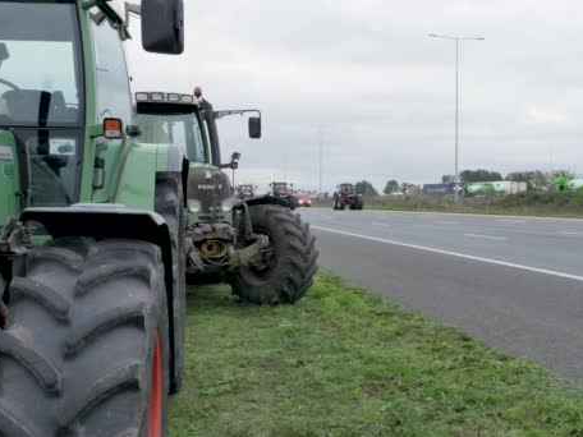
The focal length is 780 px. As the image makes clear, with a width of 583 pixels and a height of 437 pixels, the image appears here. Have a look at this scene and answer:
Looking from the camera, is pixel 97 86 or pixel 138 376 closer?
pixel 138 376

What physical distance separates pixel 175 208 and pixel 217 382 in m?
1.25

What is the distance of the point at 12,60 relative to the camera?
377 cm

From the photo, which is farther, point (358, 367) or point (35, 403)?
point (358, 367)

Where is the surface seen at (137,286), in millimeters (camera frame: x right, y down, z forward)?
(-564, 251, 2862)

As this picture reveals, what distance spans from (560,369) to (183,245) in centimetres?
283

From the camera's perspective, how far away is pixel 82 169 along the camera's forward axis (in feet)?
12.6

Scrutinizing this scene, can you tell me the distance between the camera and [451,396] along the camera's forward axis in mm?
4700

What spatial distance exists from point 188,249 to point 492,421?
3.96 m

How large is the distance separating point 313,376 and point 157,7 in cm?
268

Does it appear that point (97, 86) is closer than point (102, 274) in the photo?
No

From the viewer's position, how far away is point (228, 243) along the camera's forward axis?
8.08m

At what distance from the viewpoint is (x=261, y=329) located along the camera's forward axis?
7.05 meters

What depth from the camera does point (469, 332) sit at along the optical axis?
711cm

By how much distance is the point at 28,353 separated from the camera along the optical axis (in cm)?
252

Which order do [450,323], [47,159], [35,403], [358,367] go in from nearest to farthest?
1. [35,403]
2. [47,159]
3. [358,367]
4. [450,323]

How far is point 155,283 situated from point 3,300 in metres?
0.80

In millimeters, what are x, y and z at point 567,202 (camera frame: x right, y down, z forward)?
(16836, -975, 47435)

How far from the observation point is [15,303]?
271 centimetres

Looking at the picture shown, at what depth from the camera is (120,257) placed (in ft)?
9.76

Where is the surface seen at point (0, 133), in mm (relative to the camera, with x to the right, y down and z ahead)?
(-1288, -376, 3466)

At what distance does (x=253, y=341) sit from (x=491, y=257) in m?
9.01

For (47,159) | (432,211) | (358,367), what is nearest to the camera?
(47,159)
